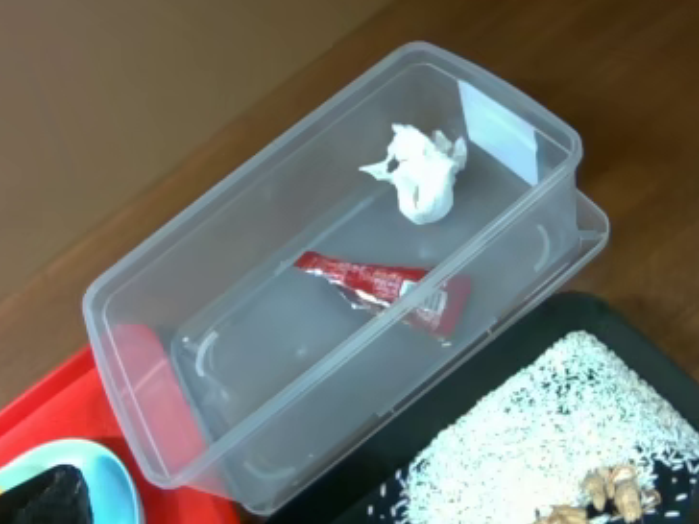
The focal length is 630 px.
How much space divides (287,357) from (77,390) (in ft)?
0.653

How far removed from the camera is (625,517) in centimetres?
32.7

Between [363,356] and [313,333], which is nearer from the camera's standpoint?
[363,356]

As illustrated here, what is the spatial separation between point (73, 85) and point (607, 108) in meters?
0.468

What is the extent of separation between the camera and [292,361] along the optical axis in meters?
0.470

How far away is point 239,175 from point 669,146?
0.320m

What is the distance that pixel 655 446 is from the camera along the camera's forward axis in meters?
0.342

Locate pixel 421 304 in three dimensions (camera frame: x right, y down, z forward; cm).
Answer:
(4.1, 2.4, 34.8)

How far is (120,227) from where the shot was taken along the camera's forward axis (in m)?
0.654

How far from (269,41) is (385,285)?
1.082 ft

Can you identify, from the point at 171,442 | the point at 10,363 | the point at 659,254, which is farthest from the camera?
the point at 10,363

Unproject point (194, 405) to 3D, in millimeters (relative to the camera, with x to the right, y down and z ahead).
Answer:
(-115, 108, 474)

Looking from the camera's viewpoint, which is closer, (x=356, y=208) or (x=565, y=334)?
(x=565, y=334)

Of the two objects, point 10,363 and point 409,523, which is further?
point 10,363

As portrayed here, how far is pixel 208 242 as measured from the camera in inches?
18.82

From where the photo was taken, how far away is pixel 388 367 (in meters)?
0.388

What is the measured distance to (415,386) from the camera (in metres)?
0.415

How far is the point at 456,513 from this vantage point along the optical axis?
0.364 m

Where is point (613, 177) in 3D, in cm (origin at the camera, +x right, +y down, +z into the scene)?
(19.8, -6.3, 45.5)

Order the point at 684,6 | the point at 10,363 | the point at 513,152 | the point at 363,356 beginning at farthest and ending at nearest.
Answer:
the point at 10,363 → the point at 684,6 → the point at 513,152 → the point at 363,356

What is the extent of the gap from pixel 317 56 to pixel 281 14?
6.5 centimetres

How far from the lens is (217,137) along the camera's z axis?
2.214 feet

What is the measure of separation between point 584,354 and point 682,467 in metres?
0.086
